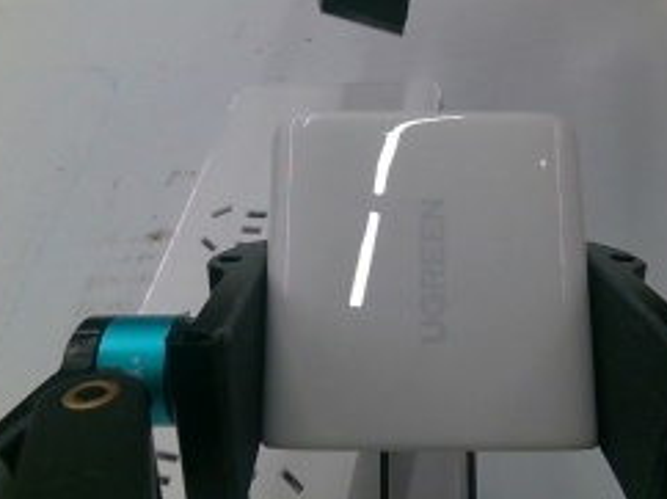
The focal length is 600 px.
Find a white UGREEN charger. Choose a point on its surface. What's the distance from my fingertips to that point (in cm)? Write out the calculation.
Where the fingertips would meet: at (417, 320), depth ≈ 11.4 cm
White UGREEN charger: at (428, 310), depth ≈ 9.2 cm
Forward = object depth - fingertip depth = 9.2 - 11.4 = -2.2 cm
Right of the fingertips ≈ 0.0 cm
Down from the fingertips ≈ -0.3 cm
Distance = √(forward² + right² + down²) = √((-2.2)² + 0.0² + (-0.3)²) = 2.2 cm
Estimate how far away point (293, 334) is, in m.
0.093
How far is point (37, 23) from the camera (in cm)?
37.7
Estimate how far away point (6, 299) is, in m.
0.260
